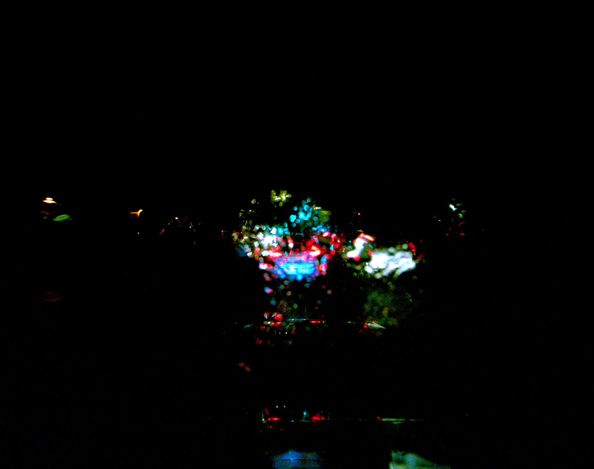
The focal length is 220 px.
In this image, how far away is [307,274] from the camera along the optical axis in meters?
6.17

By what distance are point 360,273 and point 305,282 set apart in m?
2.18

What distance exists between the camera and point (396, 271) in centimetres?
685

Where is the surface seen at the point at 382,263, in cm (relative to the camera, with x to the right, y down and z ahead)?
(254, 93, 691)

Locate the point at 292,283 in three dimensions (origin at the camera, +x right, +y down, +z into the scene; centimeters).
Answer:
(-24, 138, 614)

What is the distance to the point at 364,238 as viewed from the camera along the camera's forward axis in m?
7.02

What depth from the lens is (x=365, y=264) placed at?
22.8 feet

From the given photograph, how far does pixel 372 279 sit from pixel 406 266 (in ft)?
3.73

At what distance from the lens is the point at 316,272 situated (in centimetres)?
621

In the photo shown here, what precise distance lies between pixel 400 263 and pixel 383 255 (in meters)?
0.54

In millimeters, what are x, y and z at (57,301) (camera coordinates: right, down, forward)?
(-5978, 1653, 5445)

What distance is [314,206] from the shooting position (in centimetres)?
4343

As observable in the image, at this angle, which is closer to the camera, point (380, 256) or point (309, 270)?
point (309, 270)

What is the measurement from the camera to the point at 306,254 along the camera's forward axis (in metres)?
6.28

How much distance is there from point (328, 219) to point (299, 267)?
37.9 meters

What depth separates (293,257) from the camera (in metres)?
6.24

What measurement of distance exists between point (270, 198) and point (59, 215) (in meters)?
11.4

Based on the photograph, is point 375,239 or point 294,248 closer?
point 294,248

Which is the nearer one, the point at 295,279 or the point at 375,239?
the point at 295,279

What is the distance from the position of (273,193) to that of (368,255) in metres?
11.7

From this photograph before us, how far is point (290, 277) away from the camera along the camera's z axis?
6172mm
